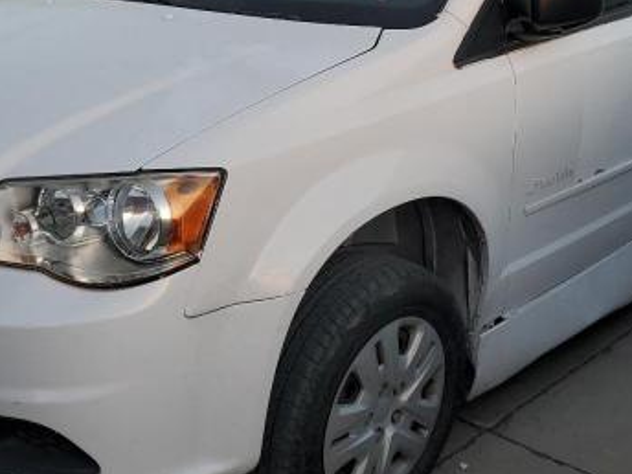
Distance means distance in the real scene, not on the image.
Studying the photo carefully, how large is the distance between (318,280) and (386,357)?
29 centimetres

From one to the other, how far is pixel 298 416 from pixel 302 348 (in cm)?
14

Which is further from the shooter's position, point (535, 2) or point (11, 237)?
point (535, 2)

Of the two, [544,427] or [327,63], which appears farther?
[544,427]

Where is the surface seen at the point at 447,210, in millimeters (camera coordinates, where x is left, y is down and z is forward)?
(-336, -69, 2550)

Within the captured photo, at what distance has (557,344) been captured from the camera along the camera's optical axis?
3.14 m

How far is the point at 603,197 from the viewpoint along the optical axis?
10.1 feet

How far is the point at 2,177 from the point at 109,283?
1.02 feet

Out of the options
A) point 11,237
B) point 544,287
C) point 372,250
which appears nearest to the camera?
point 11,237

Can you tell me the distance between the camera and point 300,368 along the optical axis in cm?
214

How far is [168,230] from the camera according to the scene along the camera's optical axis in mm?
1910

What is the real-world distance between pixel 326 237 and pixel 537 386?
4.85 feet

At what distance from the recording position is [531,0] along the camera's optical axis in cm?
256

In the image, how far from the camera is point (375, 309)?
224 cm

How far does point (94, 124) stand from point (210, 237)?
360 mm

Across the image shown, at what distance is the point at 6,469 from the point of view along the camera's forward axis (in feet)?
6.69

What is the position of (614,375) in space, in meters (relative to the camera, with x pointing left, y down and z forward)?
(-1.00, 0.46, 3.37)

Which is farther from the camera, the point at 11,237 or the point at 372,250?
the point at 372,250

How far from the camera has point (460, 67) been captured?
2428 mm

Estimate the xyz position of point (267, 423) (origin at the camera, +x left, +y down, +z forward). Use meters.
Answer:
(0.11, 0.40, 2.15)

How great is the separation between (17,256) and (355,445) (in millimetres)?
922

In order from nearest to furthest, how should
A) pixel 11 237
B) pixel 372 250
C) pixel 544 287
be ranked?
pixel 11 237 < pixel 372 250 < pixel 544 287

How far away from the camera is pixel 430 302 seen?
2417 mm
